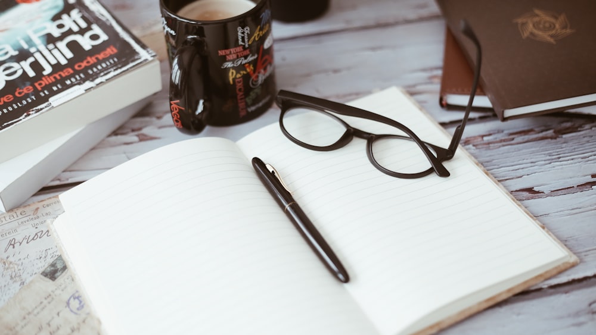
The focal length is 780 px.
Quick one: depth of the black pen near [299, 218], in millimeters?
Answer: 549mm
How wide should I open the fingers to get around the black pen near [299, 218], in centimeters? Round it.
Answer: 1cm
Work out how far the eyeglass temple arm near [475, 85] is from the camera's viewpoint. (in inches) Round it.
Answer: 22in
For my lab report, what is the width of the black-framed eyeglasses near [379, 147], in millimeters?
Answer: 140mm
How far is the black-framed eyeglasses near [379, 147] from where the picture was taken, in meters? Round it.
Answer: 0.61m
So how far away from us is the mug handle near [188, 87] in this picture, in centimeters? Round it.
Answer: 60cm
